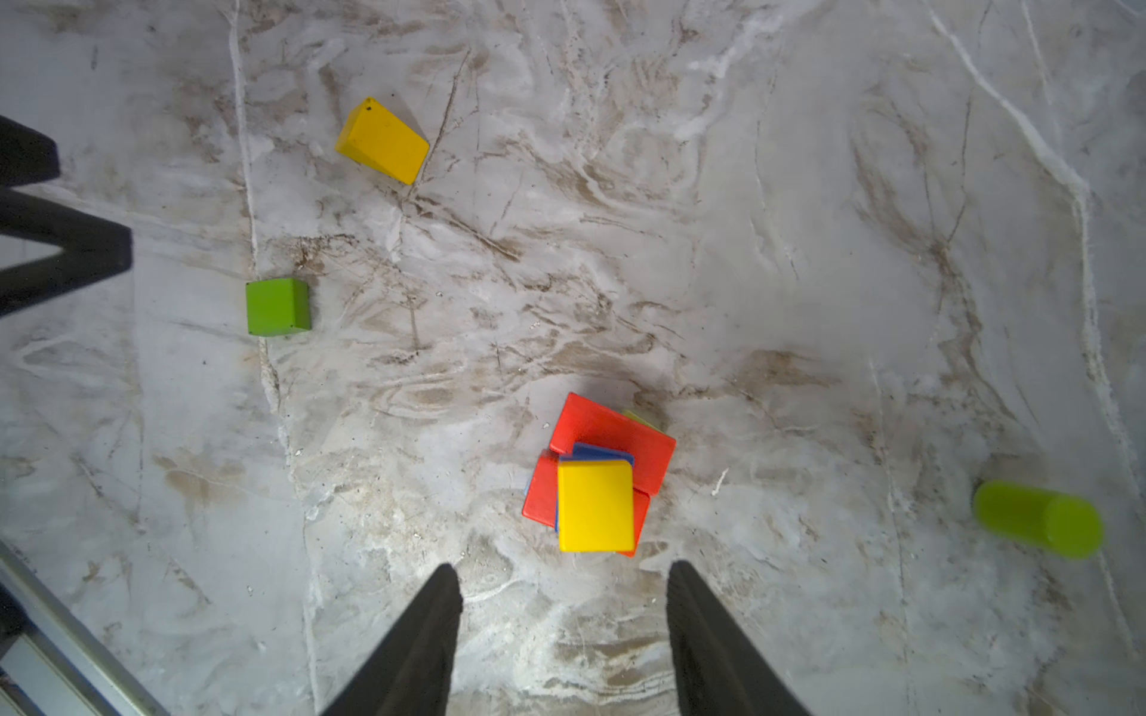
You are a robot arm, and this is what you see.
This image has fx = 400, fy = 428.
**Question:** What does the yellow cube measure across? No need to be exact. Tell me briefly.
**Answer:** Probably around 3 centimeters.

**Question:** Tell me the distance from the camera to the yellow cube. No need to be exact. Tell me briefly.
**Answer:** Around 16 centimeters.

